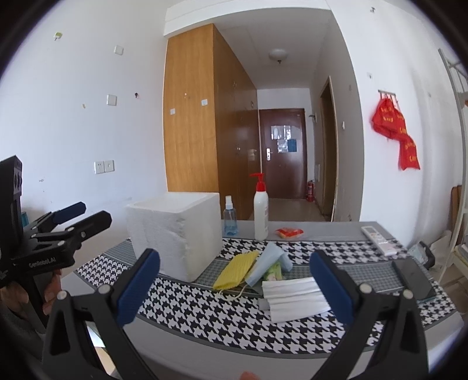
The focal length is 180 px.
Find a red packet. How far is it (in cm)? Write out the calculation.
Pixel: (289, 233)
Edge pixels: (275, 233), (303, 233)
Apparent size = 303 − 275 = 28 px
Actual size ≈ 8.5 cm
Depth = focal length × actual size ÷ apparent size = 180 × 8.5 ÷ 28 = 54.6 cm
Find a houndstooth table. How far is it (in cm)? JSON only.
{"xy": [204, 309], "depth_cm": 26.6}
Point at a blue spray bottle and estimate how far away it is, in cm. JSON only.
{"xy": [230, 218], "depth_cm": 56.4}
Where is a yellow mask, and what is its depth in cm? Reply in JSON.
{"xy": [237, 268], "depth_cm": 33.9}
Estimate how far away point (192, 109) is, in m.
1.51
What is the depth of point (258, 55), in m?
2.00
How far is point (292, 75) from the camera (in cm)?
266.3
